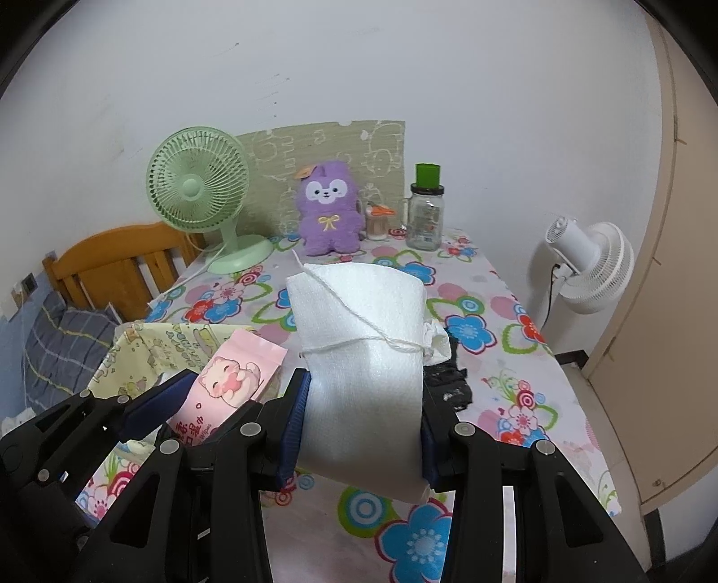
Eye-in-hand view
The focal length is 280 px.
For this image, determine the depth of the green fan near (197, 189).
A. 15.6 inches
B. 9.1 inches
A
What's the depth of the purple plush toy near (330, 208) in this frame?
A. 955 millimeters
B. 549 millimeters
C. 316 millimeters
B
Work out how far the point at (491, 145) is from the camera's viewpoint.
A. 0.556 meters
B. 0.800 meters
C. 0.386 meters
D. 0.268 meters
A
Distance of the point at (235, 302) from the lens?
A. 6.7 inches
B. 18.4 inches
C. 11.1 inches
B
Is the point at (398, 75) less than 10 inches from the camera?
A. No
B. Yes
A
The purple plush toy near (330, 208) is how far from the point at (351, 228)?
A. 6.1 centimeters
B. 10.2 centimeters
A
